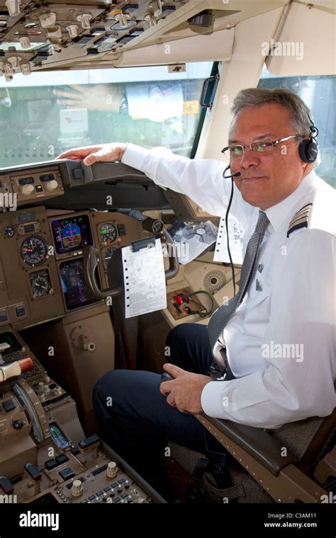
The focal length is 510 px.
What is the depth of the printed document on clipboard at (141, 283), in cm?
243.9
